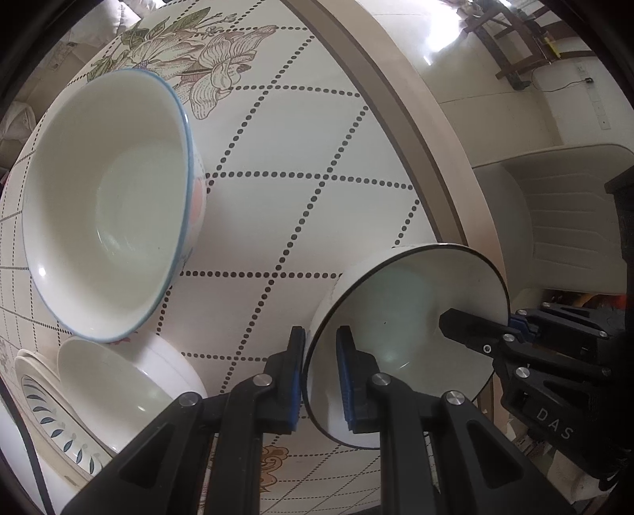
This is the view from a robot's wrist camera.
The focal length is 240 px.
Along the camera's viewing axis, the surface at column 497, row 212 is 46 centimetres out.
The depth at the surface at column 411, row 280 is 13 centimetres.
From the lens, the surface at column 144, row 163 is about 11 centimetres away.
Looking at the surface at column 504, row 382 and the surface at column 402, row 190, the camera sits closer to the surface at column 504, row 382.
The estimated depth of the surface at column 145, row 313 from the camera is 7 centimetres.
The 3D distance between the surface at column 411, row 116 and the surface at column 144, row 163 comes to 17 centimetres.
Measured from the camera, the surface at column 411, row 116 is 13 centimetres away.
